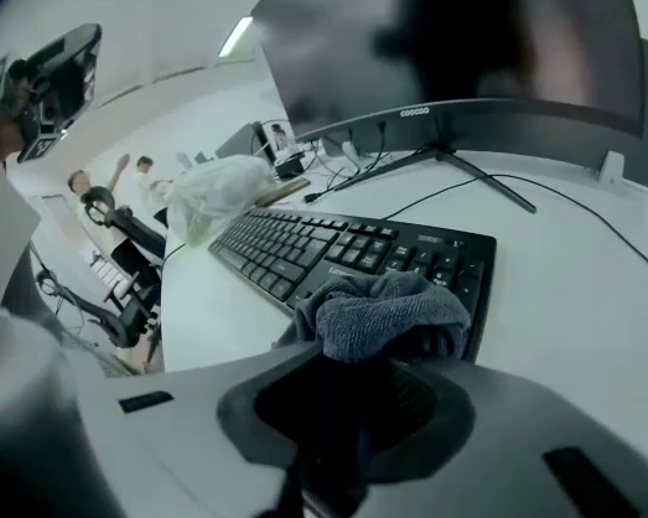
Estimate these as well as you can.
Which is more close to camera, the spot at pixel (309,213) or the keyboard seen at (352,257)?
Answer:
The keyboard seen at (352,257).
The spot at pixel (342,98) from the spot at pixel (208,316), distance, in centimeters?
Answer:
39.9 centimeters.
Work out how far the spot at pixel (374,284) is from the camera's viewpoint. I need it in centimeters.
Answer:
10.9 centimeters.
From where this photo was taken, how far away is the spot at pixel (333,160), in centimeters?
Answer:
56.0 centimeters.
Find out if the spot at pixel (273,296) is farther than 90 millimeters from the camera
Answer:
Yes.
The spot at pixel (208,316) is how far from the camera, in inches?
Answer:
9.0 inches.
